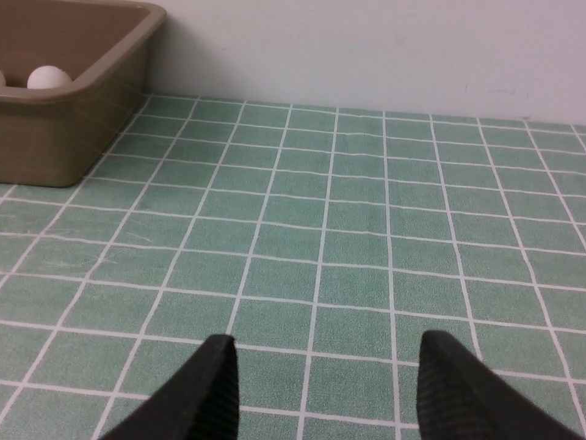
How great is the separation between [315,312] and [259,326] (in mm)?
36

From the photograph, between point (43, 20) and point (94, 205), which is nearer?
point (94, 205)

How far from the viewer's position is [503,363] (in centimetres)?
31.0

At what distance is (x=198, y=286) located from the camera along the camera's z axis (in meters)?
0.355

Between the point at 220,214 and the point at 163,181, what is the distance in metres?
0.068

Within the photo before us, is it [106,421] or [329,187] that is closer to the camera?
[106,421]

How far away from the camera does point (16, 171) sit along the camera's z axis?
43.3 centimetres

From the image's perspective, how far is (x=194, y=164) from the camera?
48.2 centimetres

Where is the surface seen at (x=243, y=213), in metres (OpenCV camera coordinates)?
(-0.038, -0.005, 0.424)

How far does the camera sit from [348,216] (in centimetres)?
42.5

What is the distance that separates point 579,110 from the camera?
568mm

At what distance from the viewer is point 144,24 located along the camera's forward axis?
498 mm

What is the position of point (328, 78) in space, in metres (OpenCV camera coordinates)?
(0.037, -0.147, 0.576)

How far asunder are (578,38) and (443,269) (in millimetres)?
308

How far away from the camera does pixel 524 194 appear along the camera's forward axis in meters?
0.461

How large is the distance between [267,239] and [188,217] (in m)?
0.064

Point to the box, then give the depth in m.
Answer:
[0,134], 0.404 m
